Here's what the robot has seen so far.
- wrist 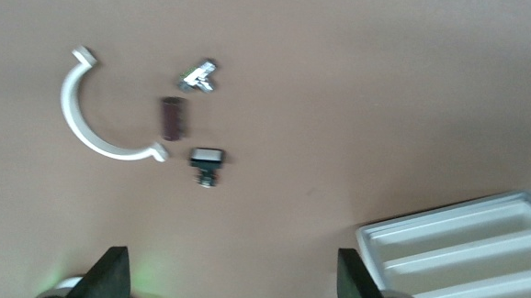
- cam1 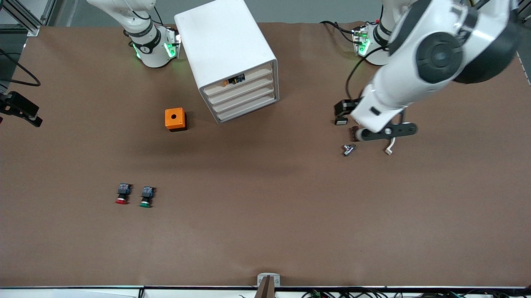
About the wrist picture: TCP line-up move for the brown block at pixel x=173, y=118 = left: 0.111 meters, up: 0.053 meters
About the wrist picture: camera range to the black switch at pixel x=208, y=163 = 0.542 meters
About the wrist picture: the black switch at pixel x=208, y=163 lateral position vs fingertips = left: 0.062 meters
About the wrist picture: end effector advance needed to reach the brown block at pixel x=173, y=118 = 0.364 meters
